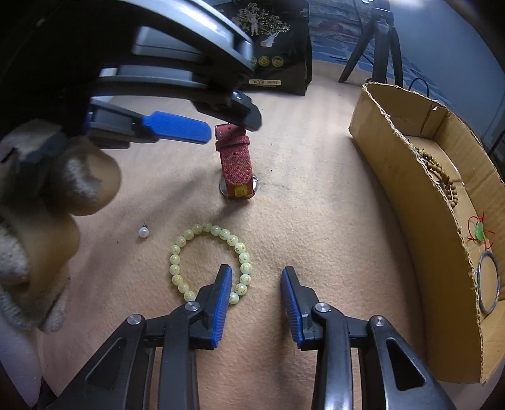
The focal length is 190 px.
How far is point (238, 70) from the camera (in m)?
0.06
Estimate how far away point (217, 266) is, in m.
0.13
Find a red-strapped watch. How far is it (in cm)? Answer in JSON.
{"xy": [232, 143], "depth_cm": 11.1}
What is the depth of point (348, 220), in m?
0.13
